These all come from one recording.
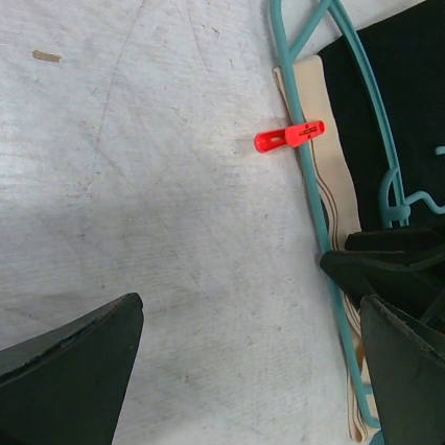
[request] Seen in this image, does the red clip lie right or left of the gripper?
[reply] right
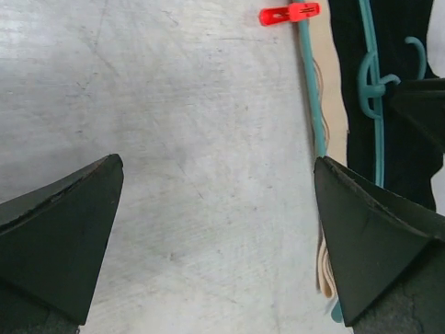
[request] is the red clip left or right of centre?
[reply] right
